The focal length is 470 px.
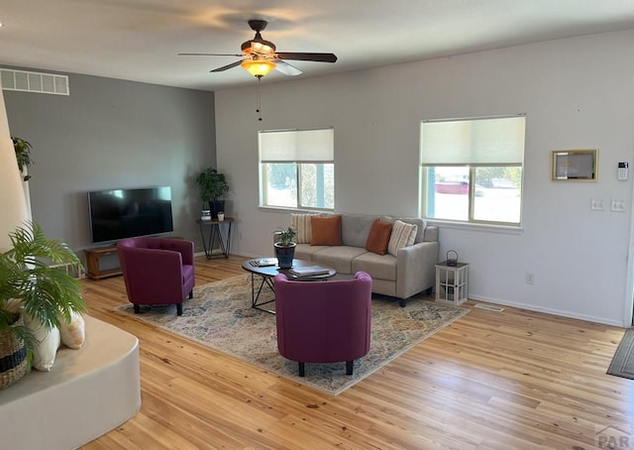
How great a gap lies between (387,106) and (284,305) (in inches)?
135

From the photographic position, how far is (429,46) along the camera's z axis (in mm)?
4895

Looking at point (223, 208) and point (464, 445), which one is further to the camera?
point (223, 208)

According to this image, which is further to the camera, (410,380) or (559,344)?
(559,344)

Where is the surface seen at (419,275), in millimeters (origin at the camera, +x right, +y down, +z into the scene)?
(1166, 569, 5359)

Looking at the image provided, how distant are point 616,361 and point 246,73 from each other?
5.26 m

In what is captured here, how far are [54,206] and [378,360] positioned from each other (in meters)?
4.82

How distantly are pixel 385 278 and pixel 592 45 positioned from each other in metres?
3.07

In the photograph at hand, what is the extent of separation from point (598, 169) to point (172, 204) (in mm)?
5920

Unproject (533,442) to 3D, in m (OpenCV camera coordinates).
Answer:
(1.25, 1.25, 2.72)

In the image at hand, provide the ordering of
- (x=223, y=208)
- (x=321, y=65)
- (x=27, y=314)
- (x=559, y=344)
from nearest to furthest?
(x=27, y=314)
(x=559, y=344)
(x=321, y=65)
(x=223, y=208)

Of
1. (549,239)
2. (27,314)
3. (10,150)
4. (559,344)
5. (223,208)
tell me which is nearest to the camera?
(27,314)

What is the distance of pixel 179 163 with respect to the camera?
770cm

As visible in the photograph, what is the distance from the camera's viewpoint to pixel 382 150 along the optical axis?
20.0 feet

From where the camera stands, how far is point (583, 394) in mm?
3260

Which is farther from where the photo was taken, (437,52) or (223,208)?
(223,208)

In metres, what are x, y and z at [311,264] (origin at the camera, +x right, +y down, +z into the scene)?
(-0.06, 0.43, 5.22)

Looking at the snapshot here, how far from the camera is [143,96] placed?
7098 mm

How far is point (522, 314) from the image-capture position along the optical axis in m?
4.98

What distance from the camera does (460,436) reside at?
2791 mm

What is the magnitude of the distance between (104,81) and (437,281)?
5.25 m

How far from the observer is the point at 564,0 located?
350cm

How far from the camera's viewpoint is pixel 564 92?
4.71 metres
